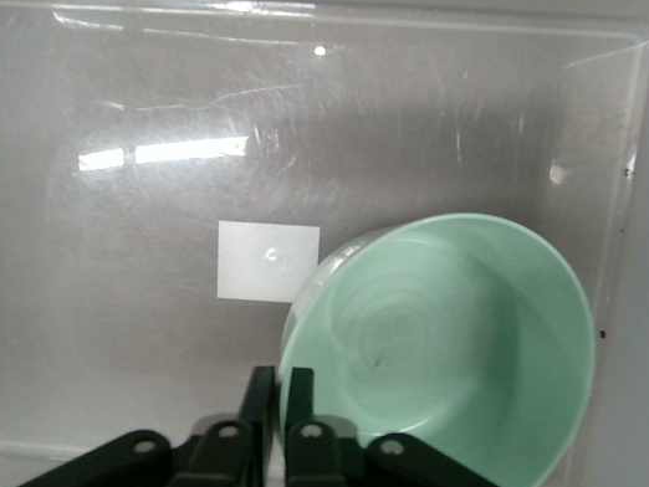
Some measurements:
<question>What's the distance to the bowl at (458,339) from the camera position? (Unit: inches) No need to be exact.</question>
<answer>8</answer>
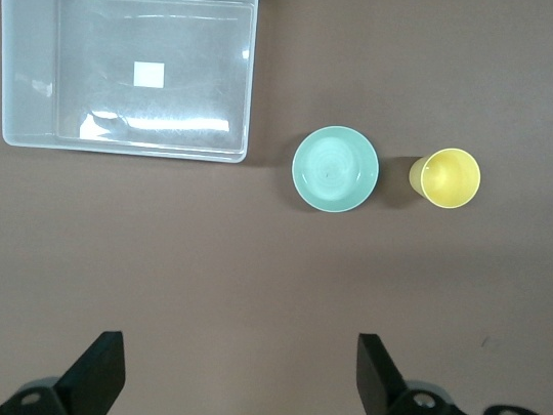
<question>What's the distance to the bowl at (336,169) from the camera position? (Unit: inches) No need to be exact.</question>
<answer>23</answer>
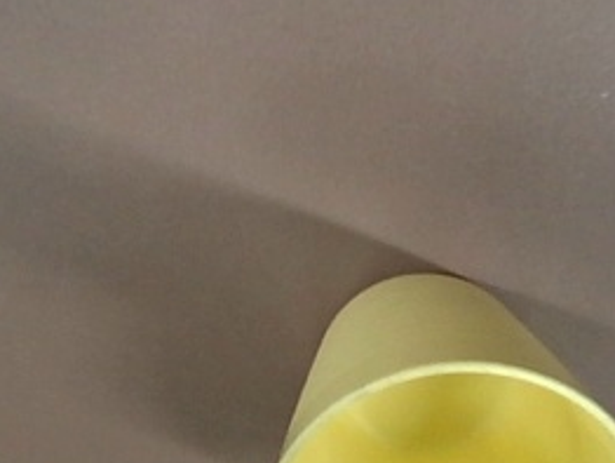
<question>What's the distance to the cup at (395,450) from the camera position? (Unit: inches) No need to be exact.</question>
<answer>10</answer>
